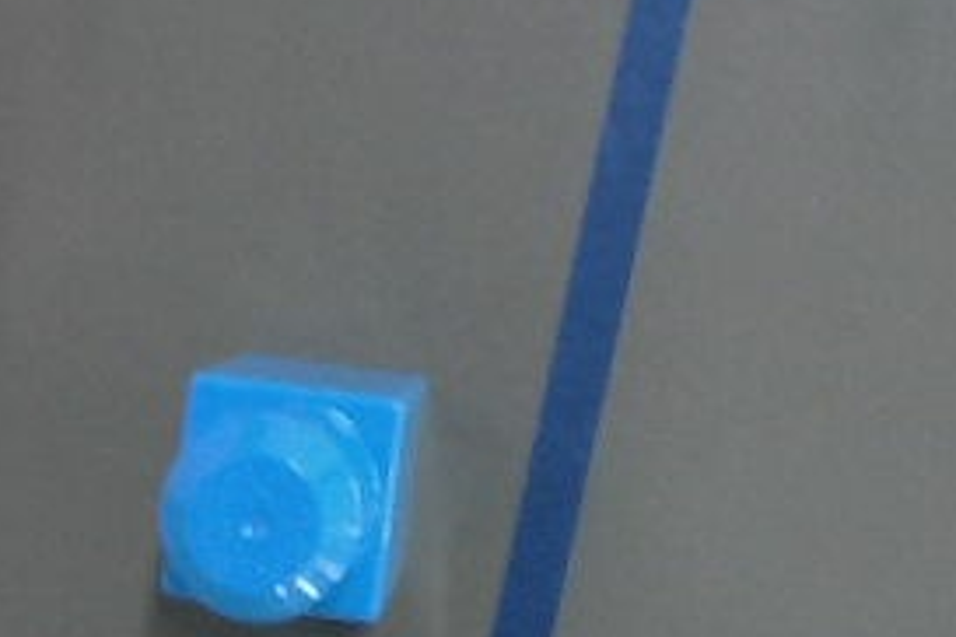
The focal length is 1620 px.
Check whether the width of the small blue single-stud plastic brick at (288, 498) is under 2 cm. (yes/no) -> no
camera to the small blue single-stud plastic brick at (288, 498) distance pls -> approx. 222 mm
